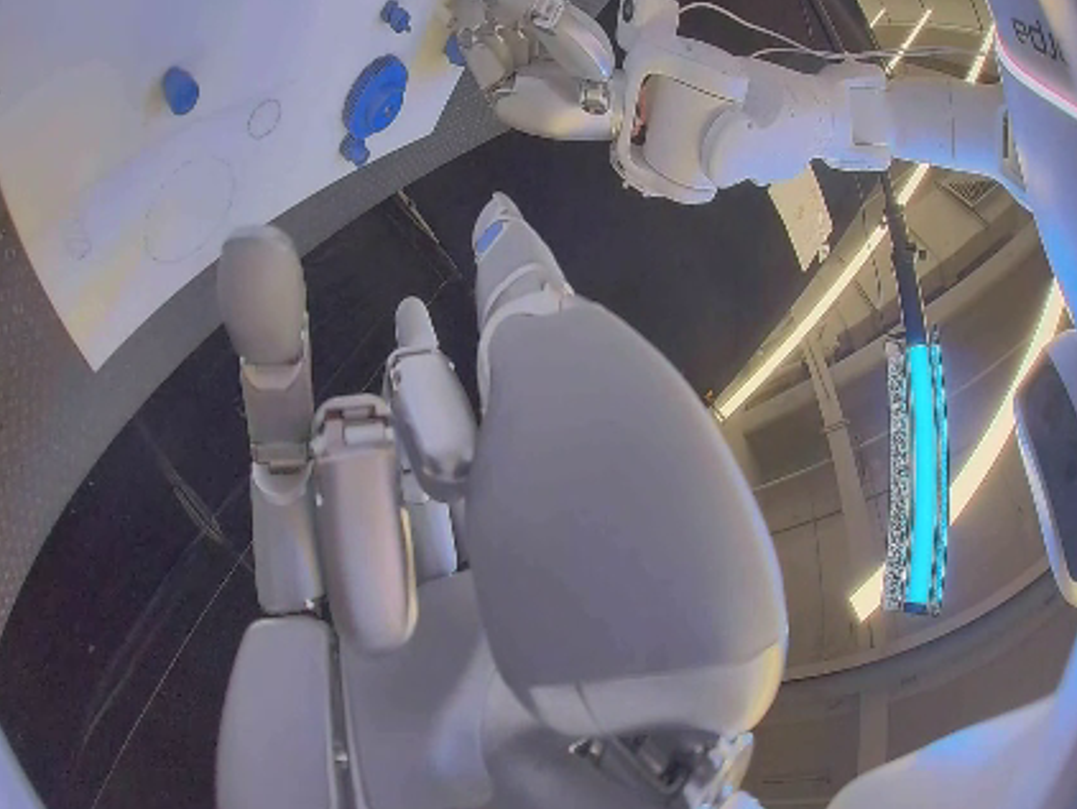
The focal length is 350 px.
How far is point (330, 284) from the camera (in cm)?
83.7
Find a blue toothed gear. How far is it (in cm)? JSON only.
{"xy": [376, 95], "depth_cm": 22.3}
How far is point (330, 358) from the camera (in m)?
0.79
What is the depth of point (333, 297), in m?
0.83
